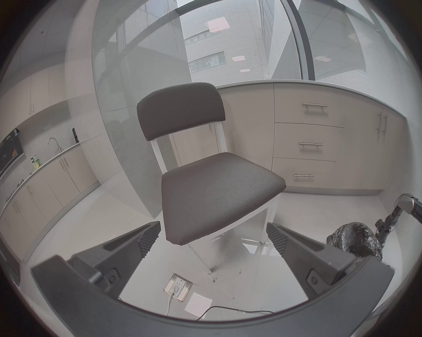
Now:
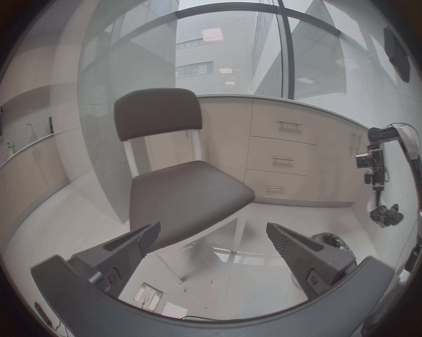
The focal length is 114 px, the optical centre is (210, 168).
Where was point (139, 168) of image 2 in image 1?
[167, 165]
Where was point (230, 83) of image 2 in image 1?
[246, 70]
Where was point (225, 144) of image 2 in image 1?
[250, 134]
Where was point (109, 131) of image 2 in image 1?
[135, 133]
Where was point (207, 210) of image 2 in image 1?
[238, 201]
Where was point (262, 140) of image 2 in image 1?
[288, 126]
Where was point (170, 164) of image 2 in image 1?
[196, 158]
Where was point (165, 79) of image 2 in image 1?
[180, 76]
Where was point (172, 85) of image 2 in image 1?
[189, 81]
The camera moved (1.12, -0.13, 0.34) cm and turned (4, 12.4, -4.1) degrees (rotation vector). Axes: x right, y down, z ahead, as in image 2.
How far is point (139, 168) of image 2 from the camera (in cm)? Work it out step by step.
Same point in image 1: (167, 165)
Lens distortion: too large to triangulate
Depth by eye ≈ 82.4 cm
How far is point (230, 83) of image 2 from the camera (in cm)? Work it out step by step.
Same point in image 1: (246, 70)
Lens distortion: too large to triangulate
Depth by eye ≈ 101.9 cm
